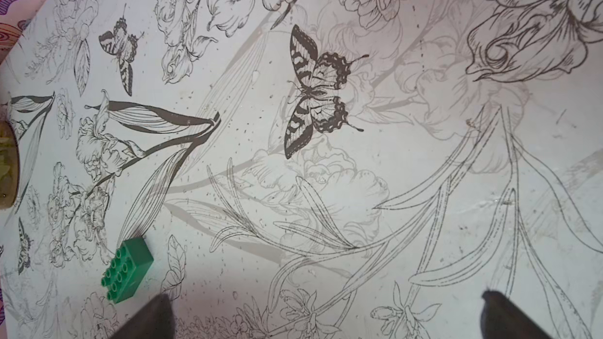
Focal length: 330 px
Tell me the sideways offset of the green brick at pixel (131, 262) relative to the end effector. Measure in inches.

left: 7.8

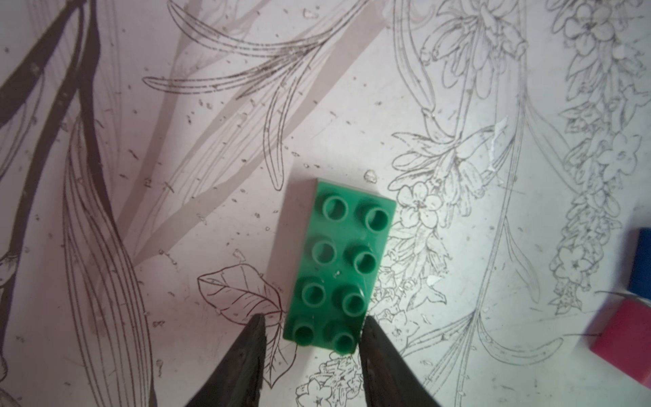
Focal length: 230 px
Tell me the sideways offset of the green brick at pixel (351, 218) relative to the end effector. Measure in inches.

right: 0.5

